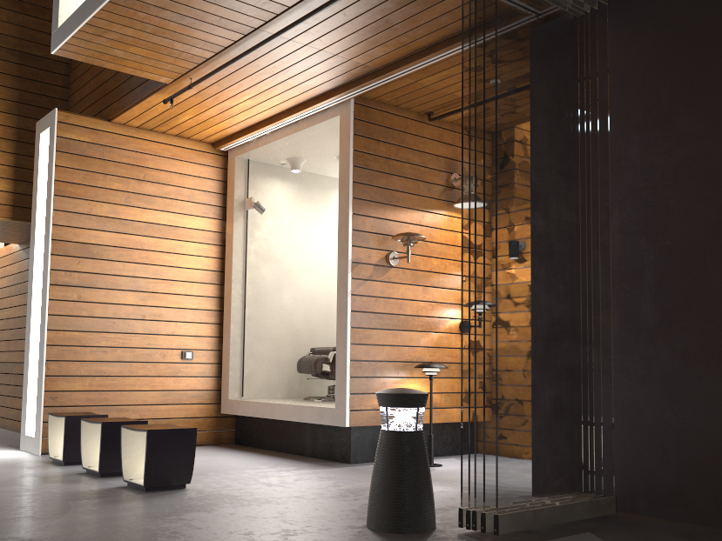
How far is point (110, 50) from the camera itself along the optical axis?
18.4ft

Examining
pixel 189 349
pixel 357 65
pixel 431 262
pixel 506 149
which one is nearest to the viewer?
pixel 506 149

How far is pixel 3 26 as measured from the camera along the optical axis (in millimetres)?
7838

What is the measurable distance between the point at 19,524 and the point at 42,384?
3.12 meters

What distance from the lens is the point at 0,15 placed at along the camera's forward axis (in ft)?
25.7

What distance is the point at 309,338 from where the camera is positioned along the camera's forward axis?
8.25 metres

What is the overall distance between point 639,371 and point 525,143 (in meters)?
1.49

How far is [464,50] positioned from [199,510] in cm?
283

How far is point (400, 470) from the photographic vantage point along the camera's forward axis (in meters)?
3.73

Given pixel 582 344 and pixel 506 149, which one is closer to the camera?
pixel 506 149

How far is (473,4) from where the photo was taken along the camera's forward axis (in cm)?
404

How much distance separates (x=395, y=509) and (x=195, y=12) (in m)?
3.35

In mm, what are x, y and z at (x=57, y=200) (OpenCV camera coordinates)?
(-2712, -625, 6847)

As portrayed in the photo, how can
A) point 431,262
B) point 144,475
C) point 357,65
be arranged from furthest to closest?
point 431,262
point 357,65
point 144,475

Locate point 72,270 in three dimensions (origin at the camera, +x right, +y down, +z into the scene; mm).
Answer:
(-2591, -4, 6876)

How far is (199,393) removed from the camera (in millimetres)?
7556

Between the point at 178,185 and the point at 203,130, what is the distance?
0.60 m

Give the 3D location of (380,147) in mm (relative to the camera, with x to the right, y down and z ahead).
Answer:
(162, -1046, 6619)

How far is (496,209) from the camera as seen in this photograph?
376 cm

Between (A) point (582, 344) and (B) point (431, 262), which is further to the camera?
(B) point (431, 262)

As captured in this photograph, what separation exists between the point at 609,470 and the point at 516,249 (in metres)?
1.37

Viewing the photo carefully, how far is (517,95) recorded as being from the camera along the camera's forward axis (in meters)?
3.93
